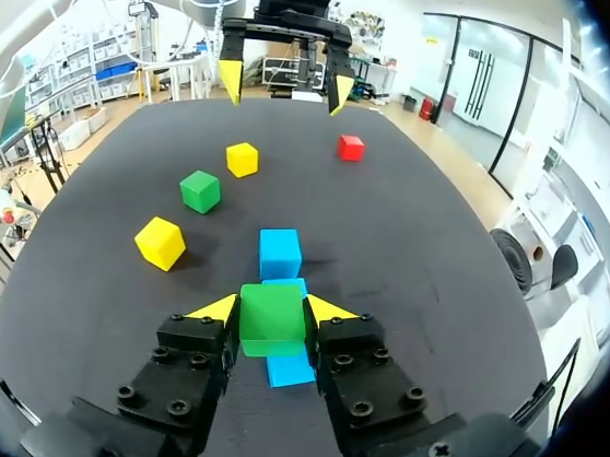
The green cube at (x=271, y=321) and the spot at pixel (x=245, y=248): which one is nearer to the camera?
The closer one is the green cube at (x=271, y=321).
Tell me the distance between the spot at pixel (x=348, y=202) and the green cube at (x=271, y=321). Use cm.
20 cm or so.
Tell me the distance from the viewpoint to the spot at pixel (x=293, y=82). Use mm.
It's roughly 3024 mm from the lens.
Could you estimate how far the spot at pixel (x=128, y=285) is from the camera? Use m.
Looks like 0.15 m.
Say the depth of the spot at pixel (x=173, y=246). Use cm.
The camera is 17 cm from the spot at pixel (x=173, y=246).
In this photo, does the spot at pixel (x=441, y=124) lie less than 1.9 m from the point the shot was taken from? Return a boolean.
false
